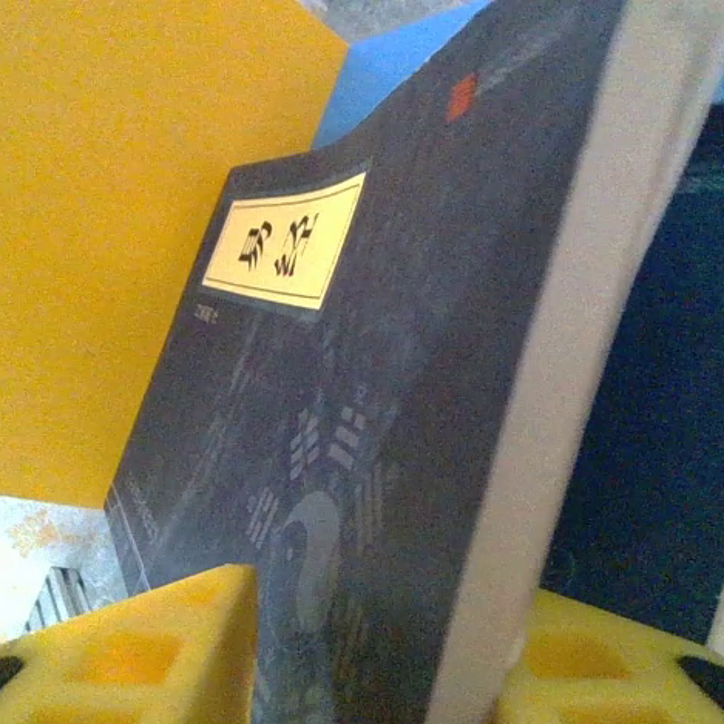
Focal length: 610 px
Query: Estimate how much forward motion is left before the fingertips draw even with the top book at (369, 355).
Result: 1.6 centimetres from the fingertips.
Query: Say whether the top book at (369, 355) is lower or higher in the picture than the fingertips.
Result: In the picture, the top book at (369, 355) appears higher than the fingertips.
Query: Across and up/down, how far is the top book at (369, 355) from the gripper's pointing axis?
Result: It's 0.4 centimetres right and 3.3 centimetres up in the gripper's frame.
